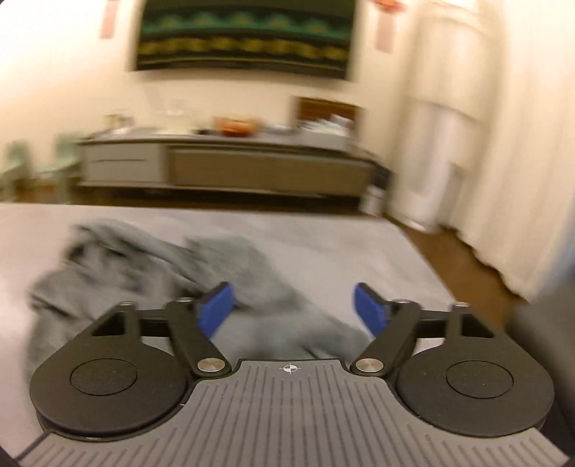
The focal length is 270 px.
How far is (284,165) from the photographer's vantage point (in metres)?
1.410

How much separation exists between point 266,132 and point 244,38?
2.044 ft

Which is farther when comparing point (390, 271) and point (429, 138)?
point (429, 138)

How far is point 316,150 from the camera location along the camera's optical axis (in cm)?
143.0

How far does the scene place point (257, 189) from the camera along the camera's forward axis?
57.74 inches

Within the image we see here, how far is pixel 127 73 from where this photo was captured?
4.332 ft

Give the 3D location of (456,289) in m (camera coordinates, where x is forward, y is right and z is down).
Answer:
(1.153, 0.828, 0.301)

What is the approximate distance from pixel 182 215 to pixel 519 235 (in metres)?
1.614

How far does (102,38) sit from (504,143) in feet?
8.889

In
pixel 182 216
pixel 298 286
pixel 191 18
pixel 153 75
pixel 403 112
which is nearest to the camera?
pixel 298 286

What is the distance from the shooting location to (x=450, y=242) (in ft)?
5.185

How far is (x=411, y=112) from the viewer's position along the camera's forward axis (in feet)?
4.861

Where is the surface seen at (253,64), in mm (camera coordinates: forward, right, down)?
(1373, -233, -993)

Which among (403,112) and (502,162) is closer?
(502,162)

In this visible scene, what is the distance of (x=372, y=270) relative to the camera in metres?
0.462

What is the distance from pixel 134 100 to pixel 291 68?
1.069 m

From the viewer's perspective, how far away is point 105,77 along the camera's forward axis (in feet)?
4.246

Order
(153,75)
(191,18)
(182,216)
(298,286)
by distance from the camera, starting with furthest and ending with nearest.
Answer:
(153,75) → (191,18) → (182,216) → (298,286)

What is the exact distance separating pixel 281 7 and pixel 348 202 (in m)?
1.350

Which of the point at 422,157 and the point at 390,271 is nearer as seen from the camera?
the point at 390,271

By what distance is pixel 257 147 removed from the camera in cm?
136.0

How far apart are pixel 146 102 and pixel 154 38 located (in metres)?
0.453

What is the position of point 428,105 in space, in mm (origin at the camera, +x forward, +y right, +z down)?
(1338, 821, -757)
